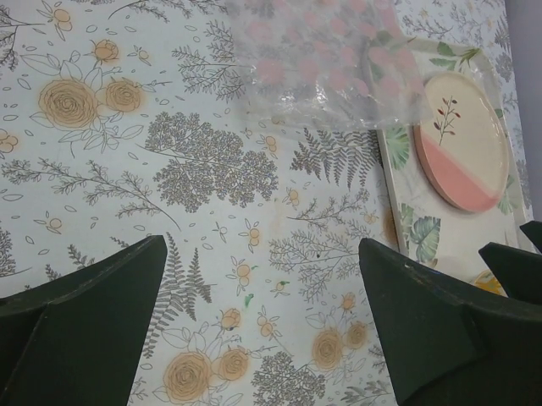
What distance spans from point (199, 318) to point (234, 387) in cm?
7.1

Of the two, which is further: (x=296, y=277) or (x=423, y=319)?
(x=296, y=277)

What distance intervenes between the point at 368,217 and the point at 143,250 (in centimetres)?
31.8

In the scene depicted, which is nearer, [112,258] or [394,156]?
[112,258]

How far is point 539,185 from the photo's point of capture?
2.011 feet

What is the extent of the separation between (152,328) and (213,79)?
9.01 inches

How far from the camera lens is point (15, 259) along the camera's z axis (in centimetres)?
22.7

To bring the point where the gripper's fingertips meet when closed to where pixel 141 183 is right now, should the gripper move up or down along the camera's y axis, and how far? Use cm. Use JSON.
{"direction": "up", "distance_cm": 3.6}

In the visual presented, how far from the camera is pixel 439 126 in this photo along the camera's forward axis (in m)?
0.46

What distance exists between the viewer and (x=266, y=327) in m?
0.31

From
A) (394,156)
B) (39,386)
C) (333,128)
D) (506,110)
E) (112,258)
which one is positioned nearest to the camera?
(39,386)

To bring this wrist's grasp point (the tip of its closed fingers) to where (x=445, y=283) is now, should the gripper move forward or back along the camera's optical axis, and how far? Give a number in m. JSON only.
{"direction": "back", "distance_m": 0.058}

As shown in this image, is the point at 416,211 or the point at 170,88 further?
the point at 416,211

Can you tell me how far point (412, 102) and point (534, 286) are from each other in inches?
12.12

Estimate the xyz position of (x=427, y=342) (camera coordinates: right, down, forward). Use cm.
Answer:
(4.4, 3.6, 8.8)

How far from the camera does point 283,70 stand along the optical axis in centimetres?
35.8

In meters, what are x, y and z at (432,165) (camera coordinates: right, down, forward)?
(0.223, -0.054, 0.437)

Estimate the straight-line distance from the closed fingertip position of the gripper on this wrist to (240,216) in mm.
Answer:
165

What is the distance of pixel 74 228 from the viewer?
0.25 metres

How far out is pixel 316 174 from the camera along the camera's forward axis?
0.36 m

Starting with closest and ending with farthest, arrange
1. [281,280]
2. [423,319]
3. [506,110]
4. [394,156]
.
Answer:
[423,319]
[281,280]
[394,156]
[506,110]

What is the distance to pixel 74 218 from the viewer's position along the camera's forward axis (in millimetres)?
247

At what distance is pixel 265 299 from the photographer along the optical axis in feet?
1.04

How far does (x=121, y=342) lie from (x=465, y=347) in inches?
3.83

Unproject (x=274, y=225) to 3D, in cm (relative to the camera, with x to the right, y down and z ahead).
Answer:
(1.0, 1.9, 33.0)

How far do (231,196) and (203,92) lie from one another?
0.10 m

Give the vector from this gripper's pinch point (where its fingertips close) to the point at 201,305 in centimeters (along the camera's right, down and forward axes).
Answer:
(-5.2, 6.8, 13.6)
